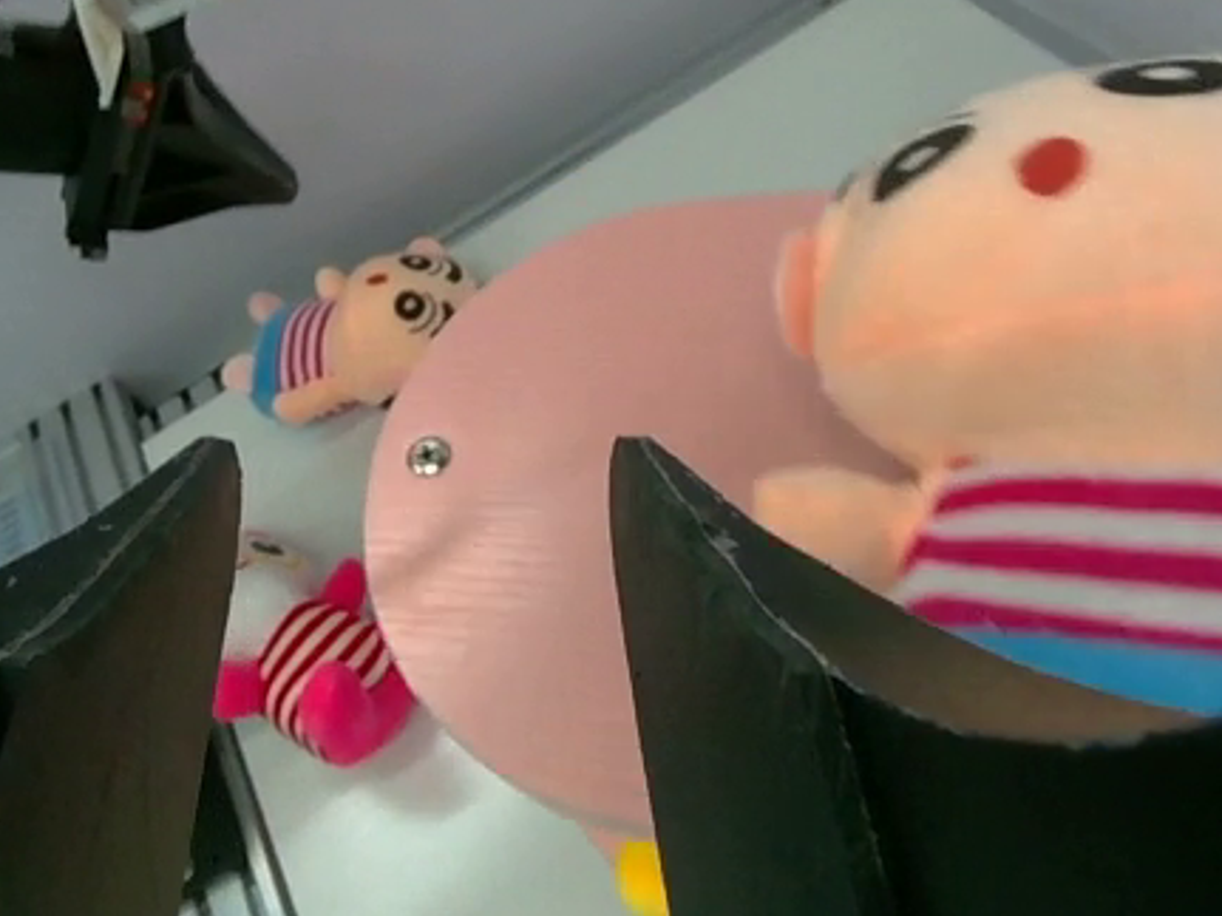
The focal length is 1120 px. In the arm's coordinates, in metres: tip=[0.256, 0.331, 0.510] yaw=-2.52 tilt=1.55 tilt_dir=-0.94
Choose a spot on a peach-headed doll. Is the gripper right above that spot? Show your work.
Peach-headed doll: at (1090, 327)
Spot straight below the gripper: (617, 759)
Error right in the picture ~ 0.100 m
Error up in the picture ~ 0.034 m
Picture right, in the arm's axes = (cos(yaw), sin(yaw)) = (cos(-2.52), sin(-2.52)) = (-0.813, -0.582)
Picture up, in the arm's axes = (-sin(yaw), cos(yaw)) = (0.582, -0.813)
Move = error right * picture right + error up * picture up = 0.100 * (-0.813, -0.582) + 0.034 * (0.582, -0.813) = (-0.062, -0.086) m
Target = tip + move = (0.256, 0.331) + (-0.062, -0.086) = (0.194, 0.245) m
Distance to move = sqrt((-0.062)**2 + (-0.086)**2) = 0.106 m
Lined up (within 0.02 m)? 0.106 >= 0.02, so no
